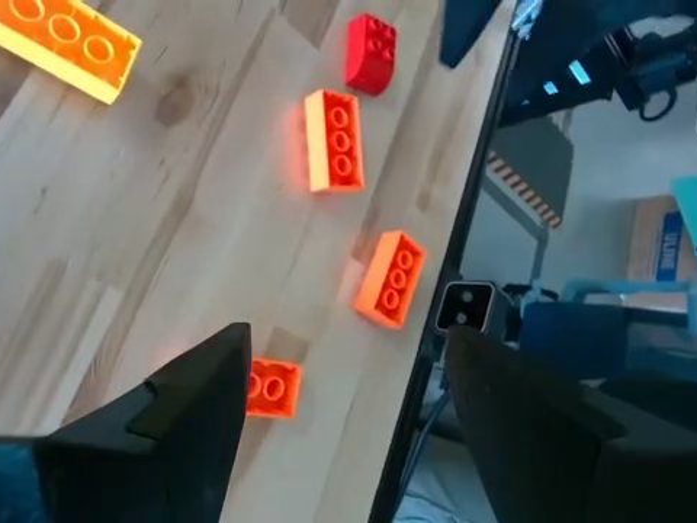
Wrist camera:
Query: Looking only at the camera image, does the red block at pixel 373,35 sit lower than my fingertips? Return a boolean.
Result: false
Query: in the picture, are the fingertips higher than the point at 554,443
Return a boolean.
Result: true
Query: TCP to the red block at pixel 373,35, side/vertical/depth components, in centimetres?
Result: 3.2 right; 9.6 up; 27.6 forward
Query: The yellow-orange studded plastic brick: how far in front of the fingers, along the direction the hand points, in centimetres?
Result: 14.1
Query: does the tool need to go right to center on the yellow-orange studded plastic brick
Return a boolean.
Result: false
